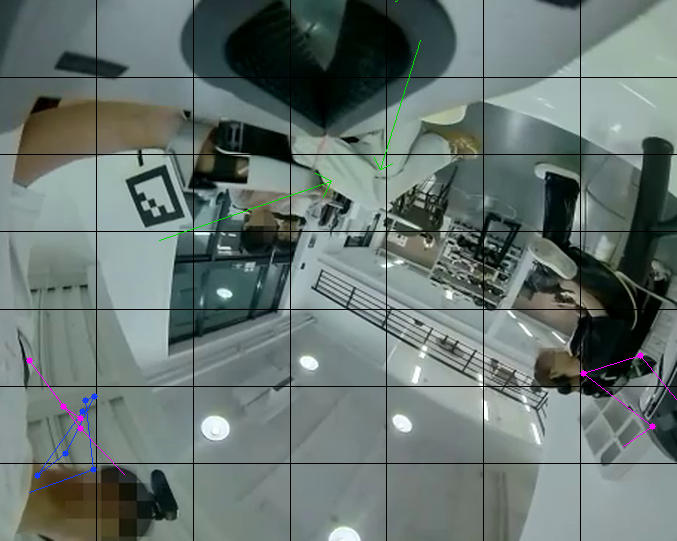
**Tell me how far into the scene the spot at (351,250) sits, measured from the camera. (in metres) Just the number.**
7.45

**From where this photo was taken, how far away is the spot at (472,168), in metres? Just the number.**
1.61

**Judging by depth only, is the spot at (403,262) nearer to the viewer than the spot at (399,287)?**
no

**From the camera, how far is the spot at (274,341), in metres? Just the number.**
5.85

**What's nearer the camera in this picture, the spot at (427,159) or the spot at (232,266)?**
spot at (427,159)

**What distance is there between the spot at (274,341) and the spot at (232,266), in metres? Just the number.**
2.48

